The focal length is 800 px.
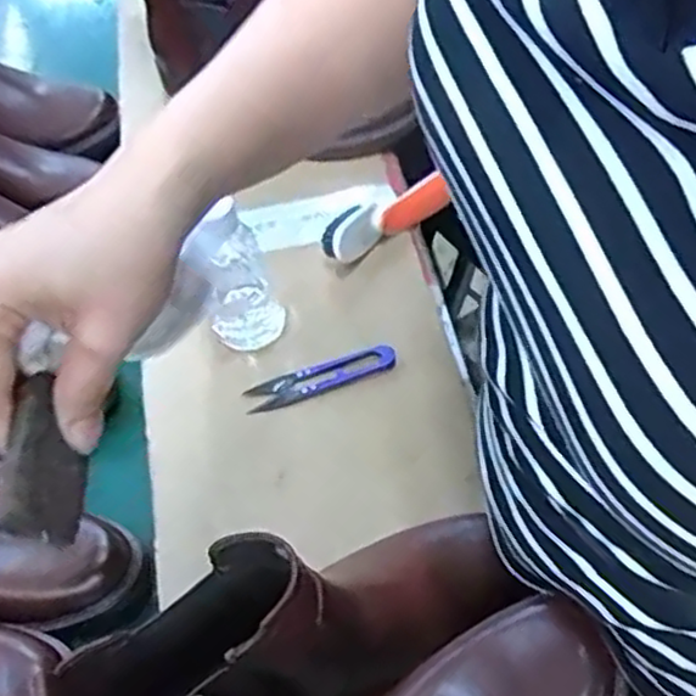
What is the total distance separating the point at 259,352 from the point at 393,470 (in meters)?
0.154

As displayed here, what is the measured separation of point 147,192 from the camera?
337 mm

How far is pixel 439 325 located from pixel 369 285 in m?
0.079

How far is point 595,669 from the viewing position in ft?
1.161

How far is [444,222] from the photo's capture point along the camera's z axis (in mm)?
743

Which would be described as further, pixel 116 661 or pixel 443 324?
pixel 443 324

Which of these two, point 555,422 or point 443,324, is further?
point 443,324

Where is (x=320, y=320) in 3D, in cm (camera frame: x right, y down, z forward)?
(-2.1, -2.1, 68.7)

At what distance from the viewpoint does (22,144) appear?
83.0 cm

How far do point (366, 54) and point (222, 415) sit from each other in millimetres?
325

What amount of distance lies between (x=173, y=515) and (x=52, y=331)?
268mm

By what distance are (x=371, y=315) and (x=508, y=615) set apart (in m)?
0.349

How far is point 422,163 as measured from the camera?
2.698ft

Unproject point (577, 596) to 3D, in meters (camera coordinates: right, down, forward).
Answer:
(0.105, 0.114, 0.349)

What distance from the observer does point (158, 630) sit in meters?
0.383

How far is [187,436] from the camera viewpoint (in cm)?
63.0

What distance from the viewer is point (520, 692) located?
14.45 inches

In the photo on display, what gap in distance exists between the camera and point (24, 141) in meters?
0.838

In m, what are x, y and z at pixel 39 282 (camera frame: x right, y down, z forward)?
(-0.114, -0.023, 0.320)

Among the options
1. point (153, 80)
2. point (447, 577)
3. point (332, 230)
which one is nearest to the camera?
point (447, 577)

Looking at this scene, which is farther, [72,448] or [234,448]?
[234,448]

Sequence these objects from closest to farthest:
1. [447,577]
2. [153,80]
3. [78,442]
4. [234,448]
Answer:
[78,442] → [447,577] → [234,448] → [153,80]

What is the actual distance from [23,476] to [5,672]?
0.777 ft
